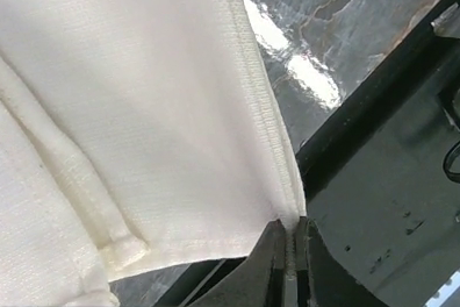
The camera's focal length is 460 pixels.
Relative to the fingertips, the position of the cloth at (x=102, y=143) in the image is higher.
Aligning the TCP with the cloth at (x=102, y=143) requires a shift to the left.
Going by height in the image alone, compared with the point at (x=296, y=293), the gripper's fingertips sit higher.
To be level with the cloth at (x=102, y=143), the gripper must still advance 34 millimetres.
